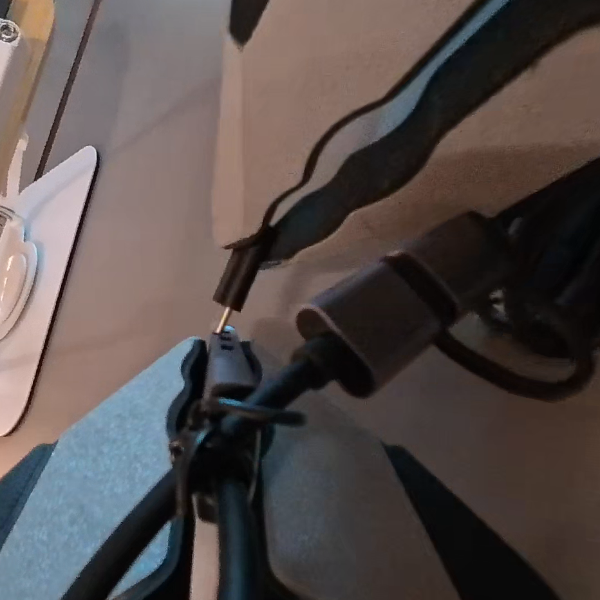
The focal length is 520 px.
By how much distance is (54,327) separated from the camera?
33.2 centimetres

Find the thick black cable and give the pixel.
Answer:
[226,546]

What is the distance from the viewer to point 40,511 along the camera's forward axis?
0.234 feet

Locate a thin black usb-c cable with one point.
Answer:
[238,278]

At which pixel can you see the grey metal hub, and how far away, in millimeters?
(383,311), 82 millimeters

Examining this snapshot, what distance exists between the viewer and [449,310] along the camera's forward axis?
0.297 feet

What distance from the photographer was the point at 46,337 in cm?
33.4

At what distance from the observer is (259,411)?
0.239 ft

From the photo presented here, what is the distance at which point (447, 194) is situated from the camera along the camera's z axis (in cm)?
11.3
